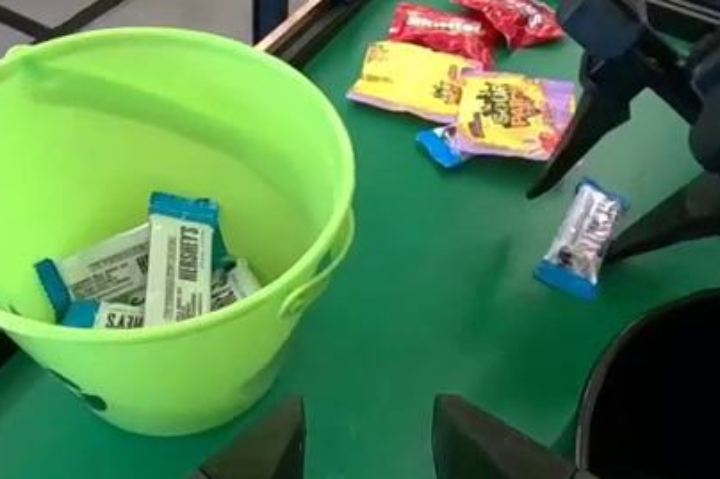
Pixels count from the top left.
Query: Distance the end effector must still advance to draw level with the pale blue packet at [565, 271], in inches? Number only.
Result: 8.4
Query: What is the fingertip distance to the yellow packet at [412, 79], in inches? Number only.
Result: 13.7
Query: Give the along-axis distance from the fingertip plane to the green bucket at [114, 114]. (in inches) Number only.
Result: 6.6
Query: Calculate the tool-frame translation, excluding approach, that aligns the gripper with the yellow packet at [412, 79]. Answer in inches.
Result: 2.0 right, then 3.1 up
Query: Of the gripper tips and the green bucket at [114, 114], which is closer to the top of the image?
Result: the green bucket at [114, 114]
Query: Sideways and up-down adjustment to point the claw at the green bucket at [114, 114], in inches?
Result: 4.0 left, then 2.2 up
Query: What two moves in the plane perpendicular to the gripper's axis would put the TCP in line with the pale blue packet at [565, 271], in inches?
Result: 4.9 right, then 1.0 down
